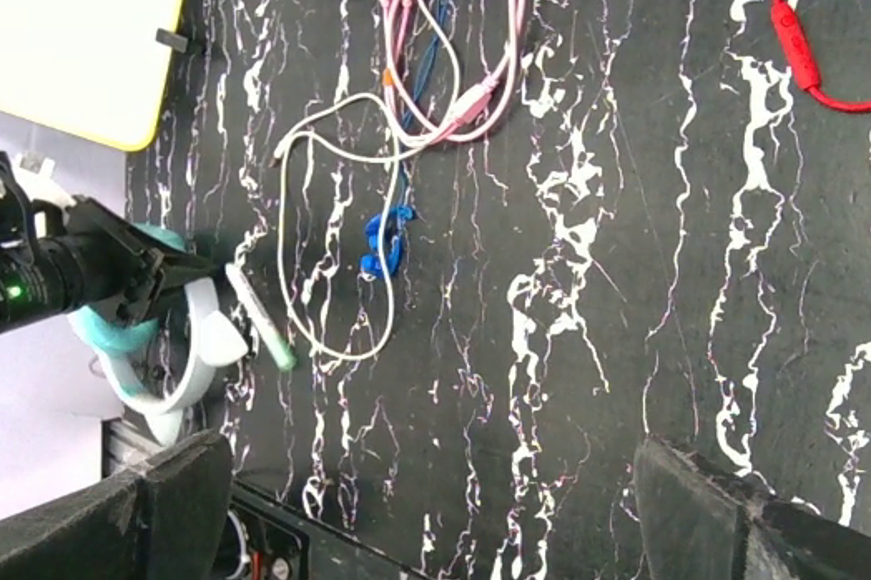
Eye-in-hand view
Q: What's the straight-line gap from fingertip to the small blue clip?
A) 371 mm B) 1188 mm C) 664 mm
A: A
